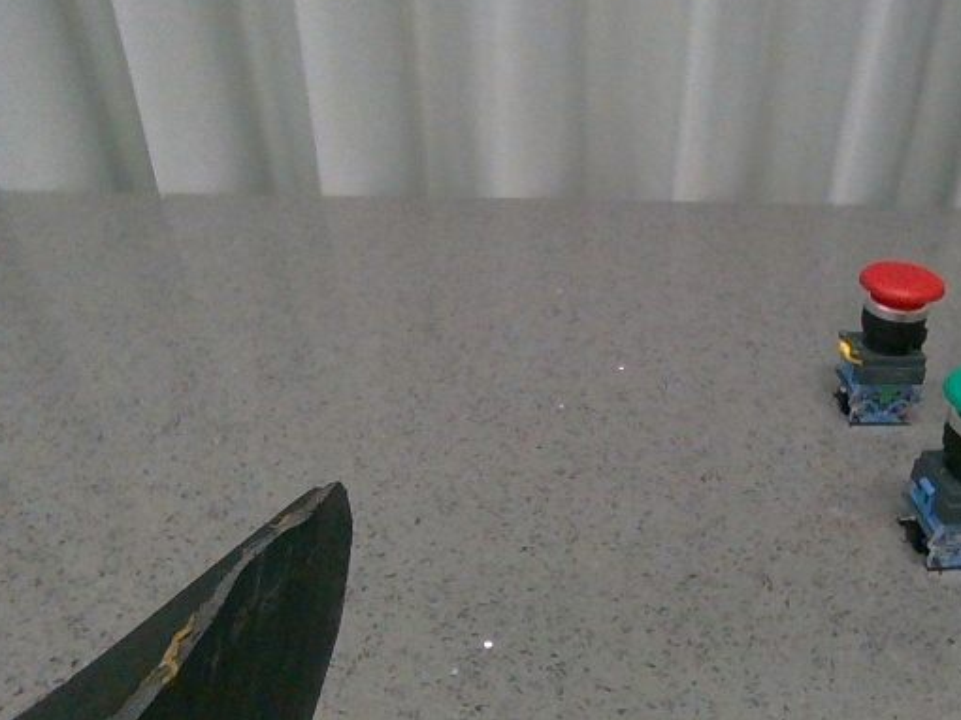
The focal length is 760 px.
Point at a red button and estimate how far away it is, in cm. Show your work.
Location: (901, 285)
Opposite edges: (862, 285), (943, 285)
Size in the image = 943 − 862 = 81 px
Real size ≈ 3.6 cm
Depth = focal length × real size / size in the image = 760 × 3.6 / 81 = 33.8 cm
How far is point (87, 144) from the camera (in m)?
0.698
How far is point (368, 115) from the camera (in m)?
0.665
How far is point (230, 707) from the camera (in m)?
0.071
